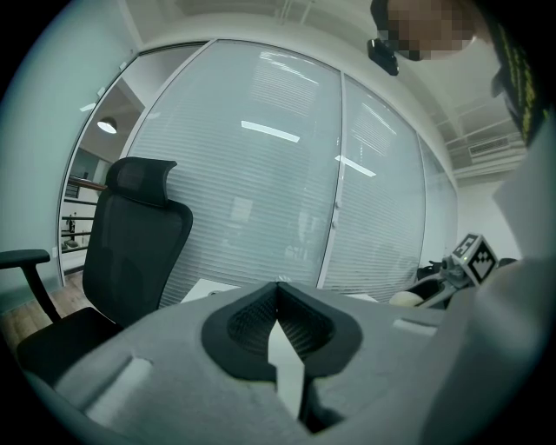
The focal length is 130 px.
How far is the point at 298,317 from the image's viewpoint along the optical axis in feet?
0.240

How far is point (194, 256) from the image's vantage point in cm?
48.3

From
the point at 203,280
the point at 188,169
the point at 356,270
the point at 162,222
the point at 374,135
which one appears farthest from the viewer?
the point at 374,135

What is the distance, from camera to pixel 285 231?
560 millimetres

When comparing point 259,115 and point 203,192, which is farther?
point 259,115

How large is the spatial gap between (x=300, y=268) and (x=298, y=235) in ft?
0.502

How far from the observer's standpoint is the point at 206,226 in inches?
19.50

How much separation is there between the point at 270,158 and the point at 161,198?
447 millimetres

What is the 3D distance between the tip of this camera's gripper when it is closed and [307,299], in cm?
3.8

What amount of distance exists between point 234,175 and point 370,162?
78.1 cm

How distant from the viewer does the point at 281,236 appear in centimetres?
55.7

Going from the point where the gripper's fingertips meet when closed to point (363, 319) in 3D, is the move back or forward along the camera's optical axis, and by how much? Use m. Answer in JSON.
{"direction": "back", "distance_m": 0.066}

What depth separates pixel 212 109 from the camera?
1.583ft

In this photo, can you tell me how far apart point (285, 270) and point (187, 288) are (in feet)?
1.456

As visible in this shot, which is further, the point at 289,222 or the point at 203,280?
the point at 289,222

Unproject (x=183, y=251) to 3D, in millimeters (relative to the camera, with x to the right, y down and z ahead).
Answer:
(-395, 127, 474)

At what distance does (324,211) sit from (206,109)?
0.769m

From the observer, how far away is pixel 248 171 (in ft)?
1.730

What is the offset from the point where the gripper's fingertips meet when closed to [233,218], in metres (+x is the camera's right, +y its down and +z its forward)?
(-0.190, -0.064, 0.407)

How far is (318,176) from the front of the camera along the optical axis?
23.30 inches

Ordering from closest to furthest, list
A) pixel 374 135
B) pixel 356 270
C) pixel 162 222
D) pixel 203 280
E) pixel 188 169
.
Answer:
pixel 162 222, pixel 203 280, pixel 188 169, pixel 356 270, pixel 374 135

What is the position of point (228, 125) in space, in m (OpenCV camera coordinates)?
(-0.226, -0.441, 0.504)

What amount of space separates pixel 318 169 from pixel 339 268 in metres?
0.502

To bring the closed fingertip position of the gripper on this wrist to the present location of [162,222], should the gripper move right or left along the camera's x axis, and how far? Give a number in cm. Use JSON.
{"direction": "left", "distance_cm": 38.0}

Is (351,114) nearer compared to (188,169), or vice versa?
(188,169)

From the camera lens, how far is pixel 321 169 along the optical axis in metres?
0.596

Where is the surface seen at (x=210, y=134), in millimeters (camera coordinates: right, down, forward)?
(-303, -392, 489)
